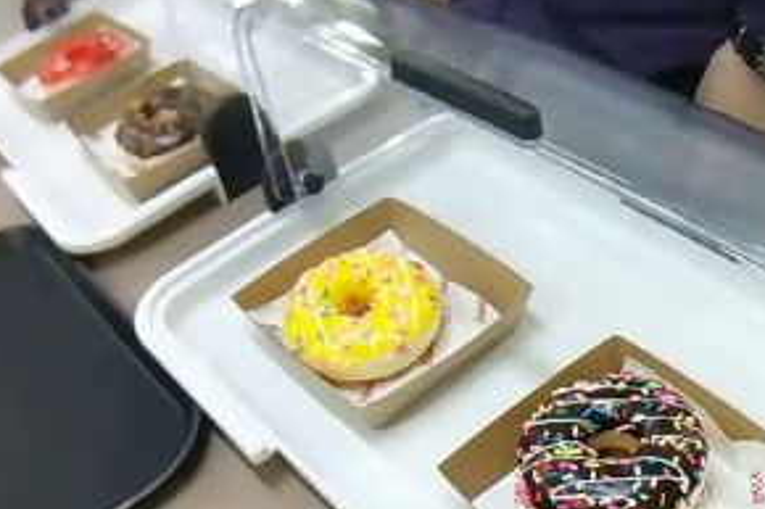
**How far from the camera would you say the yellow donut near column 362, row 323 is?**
~54.1 cm.

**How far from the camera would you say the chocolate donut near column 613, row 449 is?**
~47.8 cm.

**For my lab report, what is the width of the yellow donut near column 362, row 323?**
~9.2 cm.

